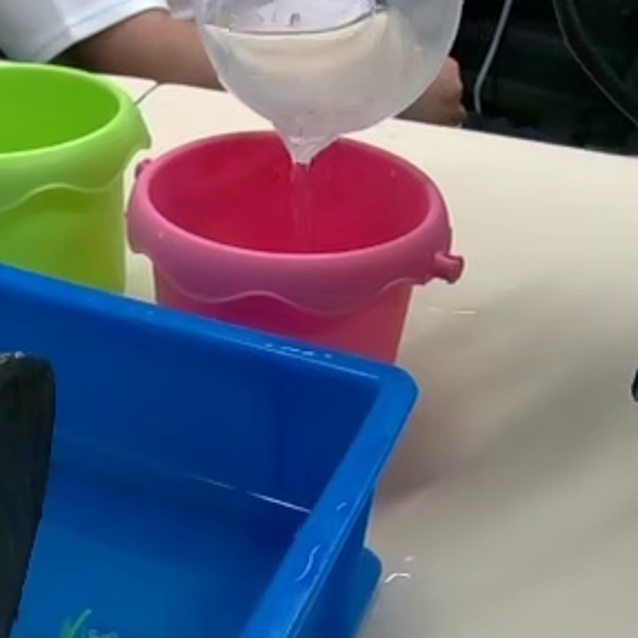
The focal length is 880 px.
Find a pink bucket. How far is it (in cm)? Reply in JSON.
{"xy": [214, 218], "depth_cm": 33.2}
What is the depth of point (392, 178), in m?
0.320
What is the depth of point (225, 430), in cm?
26.5
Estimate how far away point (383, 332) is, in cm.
29.4
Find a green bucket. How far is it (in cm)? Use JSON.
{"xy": [41, 187], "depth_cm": 31.5}
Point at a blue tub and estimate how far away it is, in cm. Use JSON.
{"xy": [218, 452], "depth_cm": 27.0}
